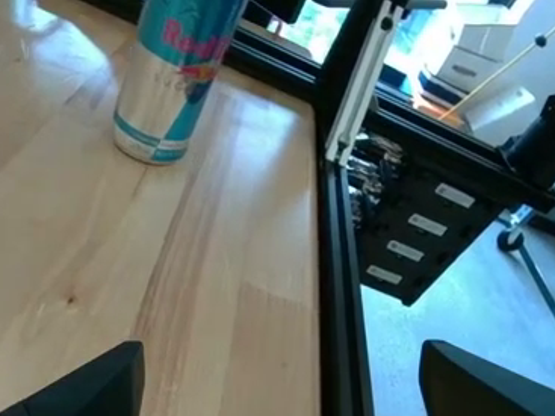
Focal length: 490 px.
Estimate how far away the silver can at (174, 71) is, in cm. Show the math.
Real size ≈ 4.7 cm
Opposite edges: (132, 54), (211, 87)
Apparent size = √((211 − 132)² + (87 − 54)²) = 86 px
Depth = focal length × real size / apparent size = 490 × 4.7 / 86 = 26.8 cm
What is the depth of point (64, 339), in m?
0.202
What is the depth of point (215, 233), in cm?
29.2
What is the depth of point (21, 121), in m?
0.293
